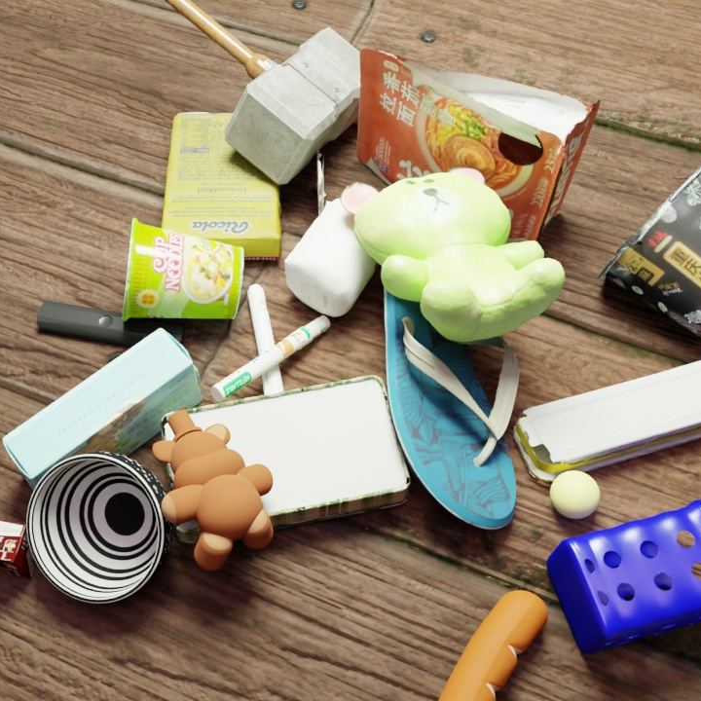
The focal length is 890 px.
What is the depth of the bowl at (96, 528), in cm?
74.3
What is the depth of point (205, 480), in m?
0.689
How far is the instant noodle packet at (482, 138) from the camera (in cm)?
87.3
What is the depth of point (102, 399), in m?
0.766
